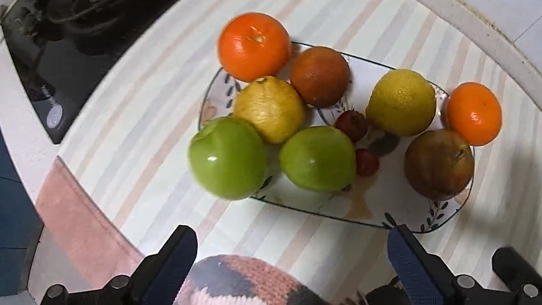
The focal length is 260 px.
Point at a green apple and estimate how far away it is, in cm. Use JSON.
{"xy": [316, 158], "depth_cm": 18.9}
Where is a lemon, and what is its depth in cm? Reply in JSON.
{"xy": [401, 102], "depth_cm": 19.8}
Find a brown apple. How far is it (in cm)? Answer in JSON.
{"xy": [437, 163], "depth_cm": 18.7}
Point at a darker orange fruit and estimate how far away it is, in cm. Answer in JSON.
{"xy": [320, 74], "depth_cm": 20.5}
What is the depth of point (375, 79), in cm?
24.8
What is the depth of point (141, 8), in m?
0.283
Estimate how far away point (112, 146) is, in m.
0.240
